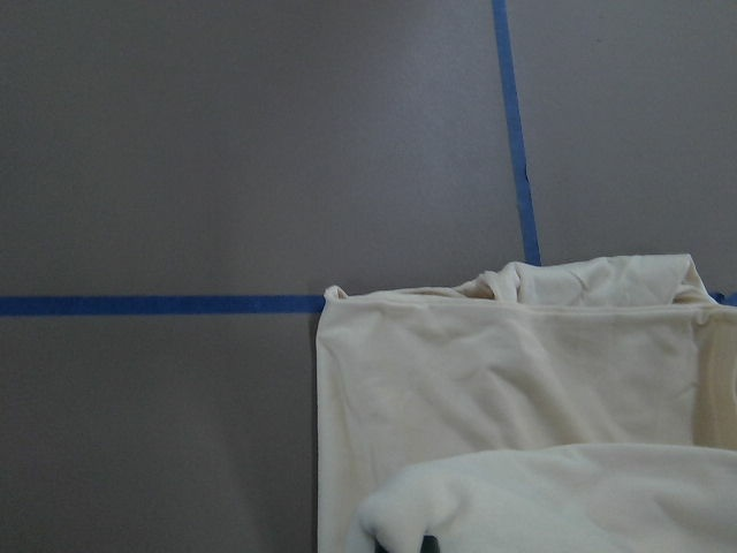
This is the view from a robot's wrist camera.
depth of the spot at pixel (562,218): 34.2 centimetres.
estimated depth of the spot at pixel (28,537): 25.2 centimetres.
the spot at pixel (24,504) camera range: 25.5 centimetres.
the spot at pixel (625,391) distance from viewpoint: 31.9 centimetres.
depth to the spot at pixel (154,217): 29.7 centimetres.
